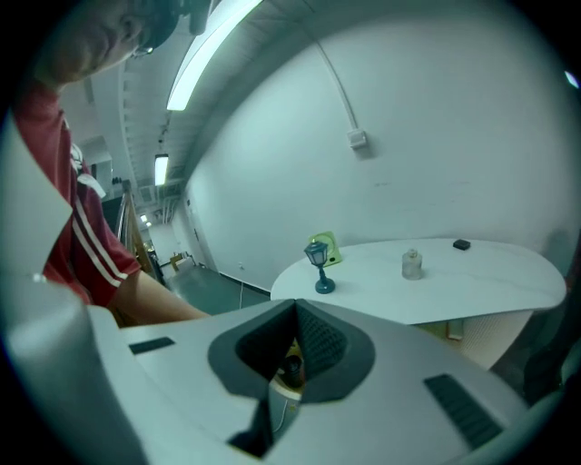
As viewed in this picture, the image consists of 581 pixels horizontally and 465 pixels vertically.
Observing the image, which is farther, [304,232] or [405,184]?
[304,232]

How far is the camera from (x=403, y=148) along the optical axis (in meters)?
0.525

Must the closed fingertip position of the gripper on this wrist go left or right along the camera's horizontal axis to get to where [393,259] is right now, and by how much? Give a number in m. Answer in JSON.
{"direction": "right", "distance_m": 0.459}

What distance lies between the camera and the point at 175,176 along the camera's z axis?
2530 mm

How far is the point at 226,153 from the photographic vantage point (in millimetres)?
1377

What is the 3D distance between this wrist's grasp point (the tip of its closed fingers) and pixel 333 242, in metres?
0.619

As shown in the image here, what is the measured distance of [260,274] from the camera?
1.675m

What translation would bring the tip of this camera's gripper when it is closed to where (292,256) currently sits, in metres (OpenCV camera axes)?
(0.008, 0.186, 1.117)

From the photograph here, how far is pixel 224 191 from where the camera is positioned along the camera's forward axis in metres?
1.602

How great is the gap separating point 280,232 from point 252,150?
0.799 meters

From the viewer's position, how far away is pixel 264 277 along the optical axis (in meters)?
1.634

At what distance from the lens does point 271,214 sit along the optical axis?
1.220 m

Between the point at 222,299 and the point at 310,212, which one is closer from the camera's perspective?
the point at 310,212

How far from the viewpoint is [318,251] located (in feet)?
1.439

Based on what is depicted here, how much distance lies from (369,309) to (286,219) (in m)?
0.903

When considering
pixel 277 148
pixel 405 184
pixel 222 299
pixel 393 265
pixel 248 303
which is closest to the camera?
pixel 393 265

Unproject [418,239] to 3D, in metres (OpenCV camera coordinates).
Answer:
(0.697, 0.050, 0.602)

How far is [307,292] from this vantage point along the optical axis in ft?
1.635

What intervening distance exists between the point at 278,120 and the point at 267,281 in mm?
1666

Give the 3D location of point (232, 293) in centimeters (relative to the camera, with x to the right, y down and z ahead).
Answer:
(-96.3, 102.4, 198.3)

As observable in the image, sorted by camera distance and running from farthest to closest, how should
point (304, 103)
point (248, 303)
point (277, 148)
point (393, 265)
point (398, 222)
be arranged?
1. point (248, 303)
2. point (277, 148)
3. point (304, 103)
4. point (398, 222)
5. point (393, 265)

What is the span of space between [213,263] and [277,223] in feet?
7.857

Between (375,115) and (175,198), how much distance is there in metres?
4.923

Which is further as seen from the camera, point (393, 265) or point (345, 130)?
point (345, 130)

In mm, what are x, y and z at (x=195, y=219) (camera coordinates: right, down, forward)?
(-2207, -249, 2726)

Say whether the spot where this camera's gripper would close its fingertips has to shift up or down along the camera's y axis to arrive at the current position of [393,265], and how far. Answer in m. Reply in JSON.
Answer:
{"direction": "down", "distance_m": 0.095}

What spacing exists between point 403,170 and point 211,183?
2.169 metres
